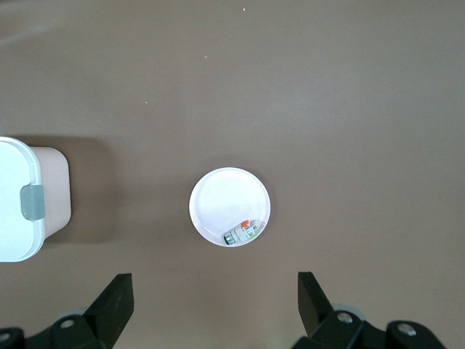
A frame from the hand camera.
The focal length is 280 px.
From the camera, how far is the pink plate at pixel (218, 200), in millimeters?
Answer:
Somewhere near 652 millimeters.
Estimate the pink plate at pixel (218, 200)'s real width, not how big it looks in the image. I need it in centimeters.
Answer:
That'd be about 18.6 centimeters.
